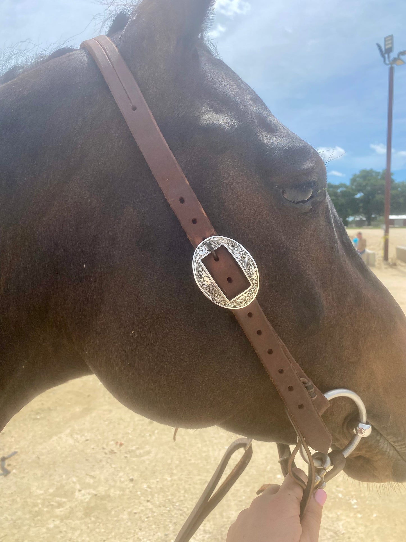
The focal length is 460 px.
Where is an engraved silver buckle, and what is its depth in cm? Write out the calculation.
Location: (210, 282)
Edge pixels: (202, 241), (248, 304)
Apparent span = sqrt((248 - 202)^2 + (304 - 241)^2) = 78 px
True span ≈ 7.5 cm
Distance = focal length * true span / apparent span = 460 * 7.5 / 78 = 44.2 cm
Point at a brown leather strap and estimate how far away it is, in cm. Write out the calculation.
Location: (197, 234)
Edge pixels: (93, 39), (327, 449)
Apparent span = sqrt((327 - 93)^2 + (449 - 39)^2) = 472 px
True span ≈ 45.9 cm
Distance = focal length * true span / apparent span = 460 * 45.9 / 472 = 44.7 cm
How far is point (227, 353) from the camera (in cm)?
44.9
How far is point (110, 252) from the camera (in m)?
0.44
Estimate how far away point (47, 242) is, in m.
0.44
